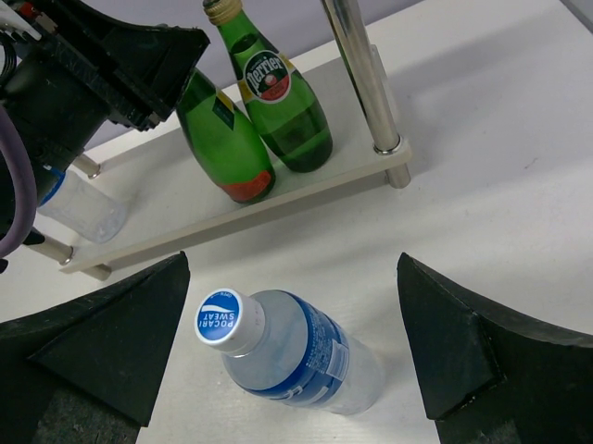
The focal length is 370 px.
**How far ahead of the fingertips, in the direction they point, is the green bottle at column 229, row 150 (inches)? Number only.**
7.5

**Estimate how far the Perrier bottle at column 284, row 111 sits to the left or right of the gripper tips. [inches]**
0.5 left

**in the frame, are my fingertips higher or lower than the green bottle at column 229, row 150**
lower

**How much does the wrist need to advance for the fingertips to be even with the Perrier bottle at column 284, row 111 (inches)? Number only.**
8.0

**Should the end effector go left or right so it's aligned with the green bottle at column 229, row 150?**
left

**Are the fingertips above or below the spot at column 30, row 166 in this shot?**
below

